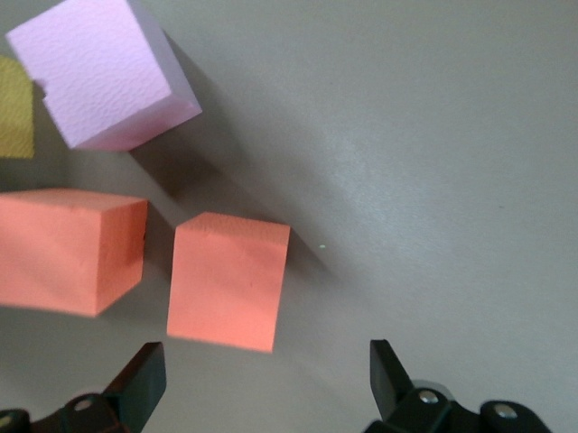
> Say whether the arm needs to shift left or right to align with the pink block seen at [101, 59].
left
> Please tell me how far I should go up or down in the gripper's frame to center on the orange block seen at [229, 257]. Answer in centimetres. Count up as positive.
3.6
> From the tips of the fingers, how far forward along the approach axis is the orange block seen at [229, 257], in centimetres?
2.8
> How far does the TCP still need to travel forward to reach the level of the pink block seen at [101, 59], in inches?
0.8
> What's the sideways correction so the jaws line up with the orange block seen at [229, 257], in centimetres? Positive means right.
-2.2
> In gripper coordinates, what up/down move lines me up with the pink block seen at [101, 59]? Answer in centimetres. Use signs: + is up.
13.6
